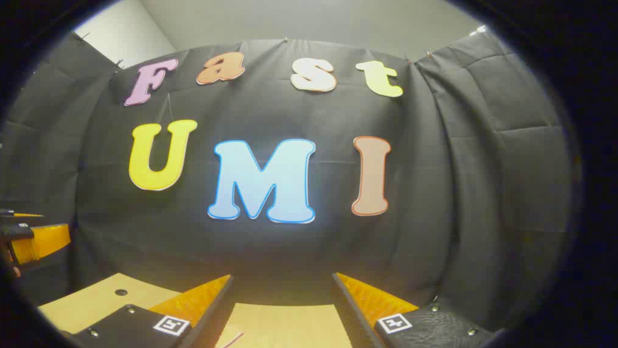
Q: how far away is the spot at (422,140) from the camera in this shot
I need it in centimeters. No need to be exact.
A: 75
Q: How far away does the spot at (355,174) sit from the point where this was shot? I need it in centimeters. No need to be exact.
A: 68
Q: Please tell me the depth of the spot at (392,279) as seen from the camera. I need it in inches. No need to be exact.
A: 23
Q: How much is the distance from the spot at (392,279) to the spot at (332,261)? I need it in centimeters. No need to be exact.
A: 27
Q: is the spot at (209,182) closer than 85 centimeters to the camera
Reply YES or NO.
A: YES
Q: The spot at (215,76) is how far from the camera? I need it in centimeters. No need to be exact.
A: 79
